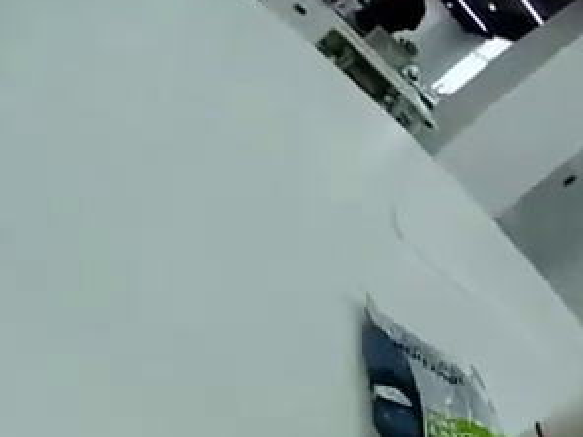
Depth reading at point (582, 134)? -> It's roughly 90.2 inches from the lens.
What's the depth to point (290, 170)? -> 12.3 inches, roughly.
What distance separates point (140, 75) from the camera? -> The camera is 10.0 inches from point (140, 75).
Depth-wise, how much farther is point (461, 209) than point (138, 203)? -> Point (461, 209) is farther by 23.0 inches.
In terms of distance from the camera, does point (62, 394) exceed point (479, 16)? Answer yes or no. -> no
Please compute the straight-line distance between point (582, 134) and point (138, 203). -> Looks like 116.5 inches.
Now find how far point (62, 394) is from point (461, 209). -> I get 30.5 inches.
